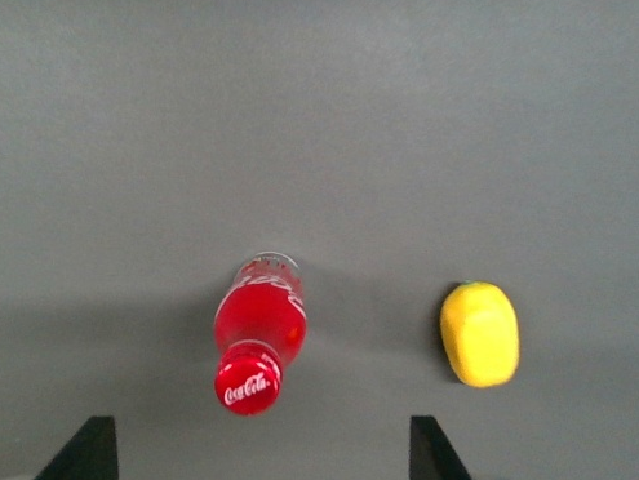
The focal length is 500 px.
Operator: What's the distance from my viewpoint to point <456, 236>?
Robot: Around 391 mm.
Operator: Depth of point <323, 136> from the viewer?
Robot: Around 373 mm.
Operator: Work out how far point <391, 147> is from the camera's viewpoint.
Robot: Around 378 mm.
